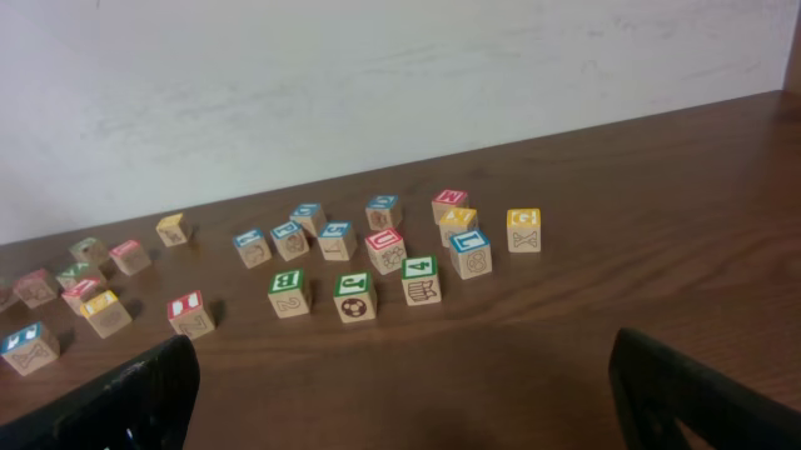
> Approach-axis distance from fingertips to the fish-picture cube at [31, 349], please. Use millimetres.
214 mm
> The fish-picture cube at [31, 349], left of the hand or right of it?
left
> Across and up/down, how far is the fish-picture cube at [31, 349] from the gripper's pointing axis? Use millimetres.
337 mm to the left and 188 mm down
